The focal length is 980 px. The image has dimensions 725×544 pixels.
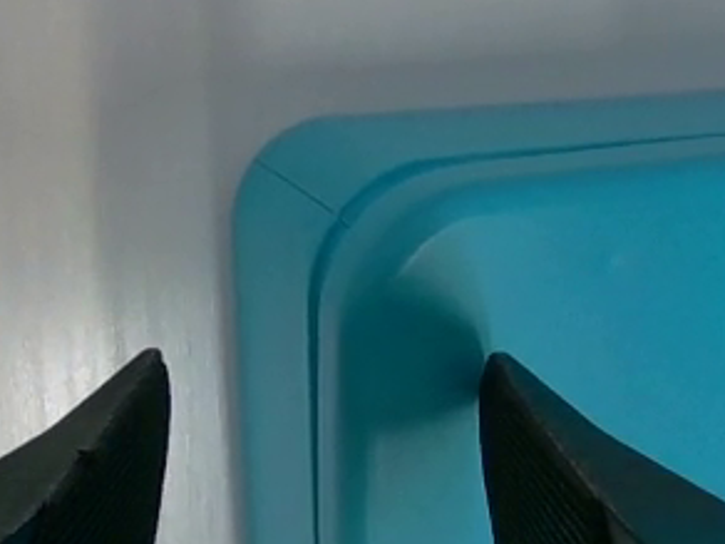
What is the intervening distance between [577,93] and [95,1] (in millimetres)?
107

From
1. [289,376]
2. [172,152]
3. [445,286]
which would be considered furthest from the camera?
[172,152]

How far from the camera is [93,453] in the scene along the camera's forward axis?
0.105 meters

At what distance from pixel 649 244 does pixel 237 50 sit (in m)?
0.088

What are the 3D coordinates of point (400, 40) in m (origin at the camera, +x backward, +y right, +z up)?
(-0.203, 0.008, 0.048)

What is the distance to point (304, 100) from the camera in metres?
0.199

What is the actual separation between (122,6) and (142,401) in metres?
0.085

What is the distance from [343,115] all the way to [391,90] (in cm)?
1.2

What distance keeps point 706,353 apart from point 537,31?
0.083m

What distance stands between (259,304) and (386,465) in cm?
4.7

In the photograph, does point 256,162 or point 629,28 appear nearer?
point 256,162

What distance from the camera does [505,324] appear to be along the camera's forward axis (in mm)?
150

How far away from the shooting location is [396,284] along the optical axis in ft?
0.466

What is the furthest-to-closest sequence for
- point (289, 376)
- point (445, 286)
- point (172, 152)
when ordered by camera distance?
1. point (172, 152)
2. point (289, 376)
3. point (445, 286)

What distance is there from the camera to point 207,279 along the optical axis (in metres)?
0.203

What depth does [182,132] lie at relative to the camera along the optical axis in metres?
0.192

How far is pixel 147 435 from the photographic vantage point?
0.136 metres

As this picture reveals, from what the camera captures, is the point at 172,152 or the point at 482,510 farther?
the point at 172,152

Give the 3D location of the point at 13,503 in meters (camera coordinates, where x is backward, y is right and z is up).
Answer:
(-0.090, -0.032, -0.021)

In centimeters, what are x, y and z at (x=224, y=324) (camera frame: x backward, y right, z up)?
(-20.7, -2.9, -1.1)

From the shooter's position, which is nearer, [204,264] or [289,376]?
[289,376]

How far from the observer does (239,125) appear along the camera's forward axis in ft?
0.642

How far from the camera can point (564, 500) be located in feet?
0.319
